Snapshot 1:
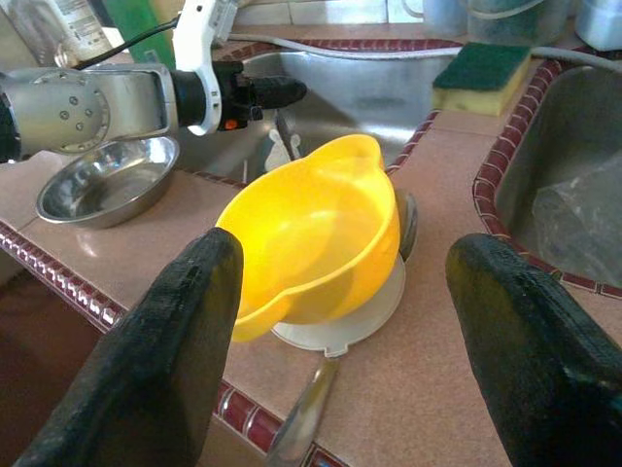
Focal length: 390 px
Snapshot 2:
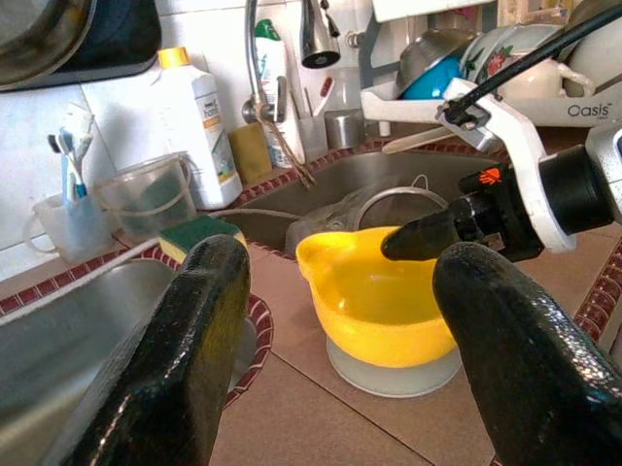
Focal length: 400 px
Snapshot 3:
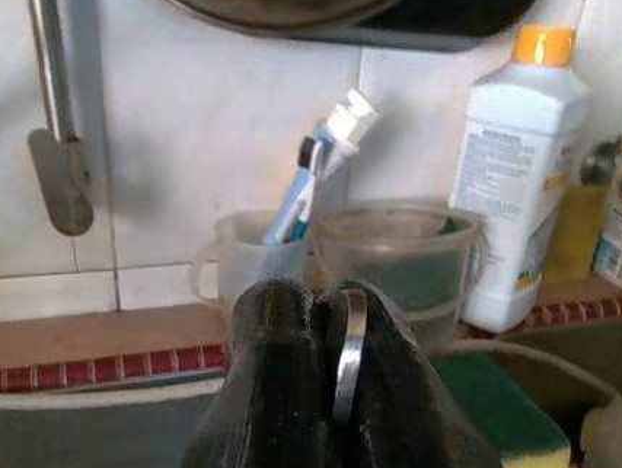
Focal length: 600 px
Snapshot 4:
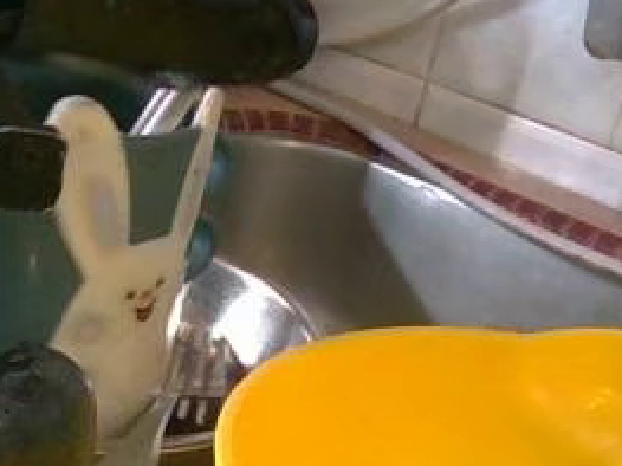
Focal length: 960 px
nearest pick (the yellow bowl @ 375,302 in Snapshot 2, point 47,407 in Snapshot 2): yellow bowl @ 375,302 in Snapshot 2
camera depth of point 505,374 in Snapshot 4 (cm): 22.4
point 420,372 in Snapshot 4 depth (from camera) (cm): 21.8
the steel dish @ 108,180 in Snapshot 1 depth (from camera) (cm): 44.1
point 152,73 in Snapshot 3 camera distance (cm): 40.5
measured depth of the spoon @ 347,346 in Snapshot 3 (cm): 7.5
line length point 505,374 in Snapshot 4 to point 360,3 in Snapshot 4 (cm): 61.5
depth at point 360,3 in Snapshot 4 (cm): 79.9
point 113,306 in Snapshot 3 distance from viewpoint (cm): 46.4
